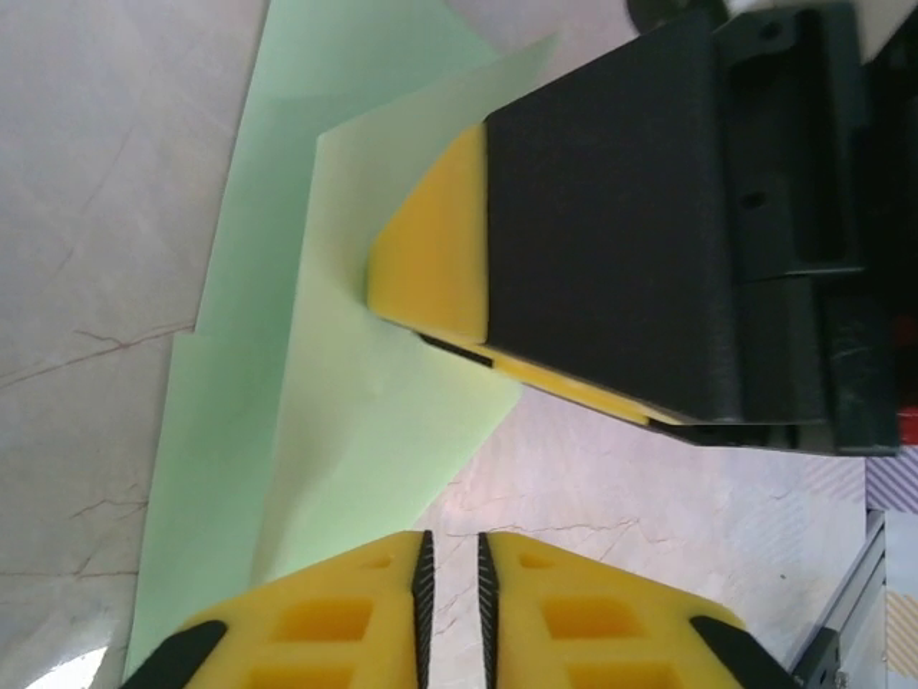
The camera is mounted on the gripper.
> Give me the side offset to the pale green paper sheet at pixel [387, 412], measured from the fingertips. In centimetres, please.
Left 1.6 centimetres.
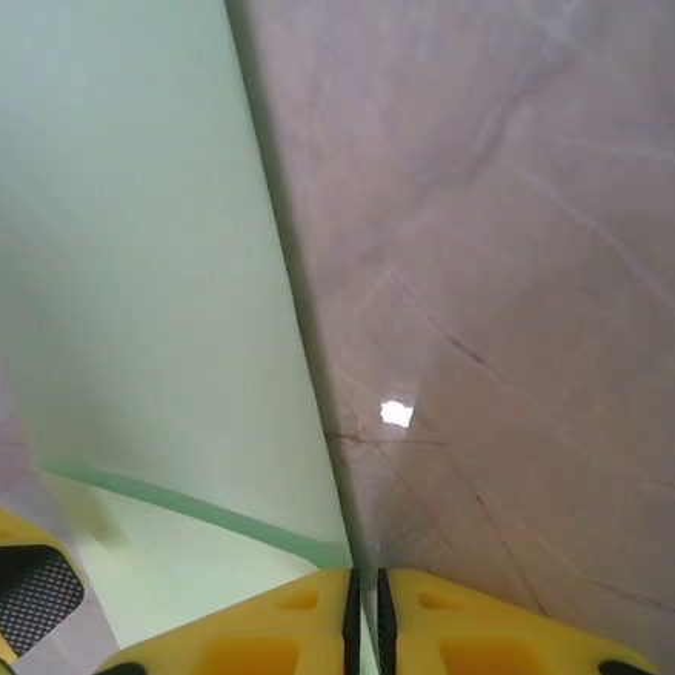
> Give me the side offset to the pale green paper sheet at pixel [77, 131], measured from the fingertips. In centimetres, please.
Left 4.4 centimetres.
